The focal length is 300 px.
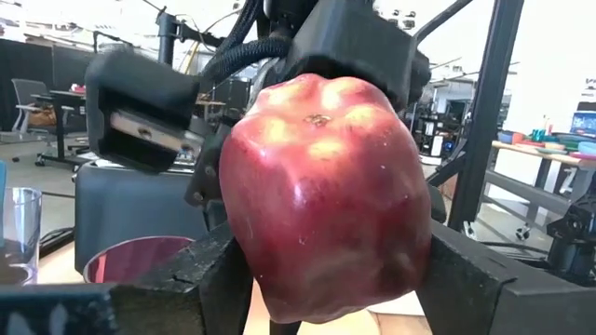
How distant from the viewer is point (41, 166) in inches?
143.07

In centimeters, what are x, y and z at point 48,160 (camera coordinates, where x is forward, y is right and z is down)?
(372.2, -314.1, -12.2)

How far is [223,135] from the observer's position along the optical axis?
0.135m

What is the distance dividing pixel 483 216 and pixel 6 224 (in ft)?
12.466

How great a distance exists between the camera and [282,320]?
8.2 cm

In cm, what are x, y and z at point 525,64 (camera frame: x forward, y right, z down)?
(356.4, 268.6, -126.2)

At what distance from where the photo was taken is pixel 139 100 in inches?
4.98

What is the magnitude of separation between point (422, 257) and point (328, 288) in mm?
26

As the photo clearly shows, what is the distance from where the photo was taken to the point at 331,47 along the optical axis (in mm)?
110

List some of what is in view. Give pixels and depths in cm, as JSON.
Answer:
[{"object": "apple", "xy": [321, 196], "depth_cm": 6.4}]

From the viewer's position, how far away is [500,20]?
0.500 meters

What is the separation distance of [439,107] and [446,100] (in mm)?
145

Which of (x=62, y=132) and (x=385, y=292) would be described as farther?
(x=62, y=132)

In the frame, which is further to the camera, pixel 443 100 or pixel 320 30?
pixel 443 100

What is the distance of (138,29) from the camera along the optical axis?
430.8 cm

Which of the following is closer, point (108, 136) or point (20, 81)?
point (108, 136)

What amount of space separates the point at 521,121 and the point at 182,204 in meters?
4.363

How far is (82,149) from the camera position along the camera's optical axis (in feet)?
13.350
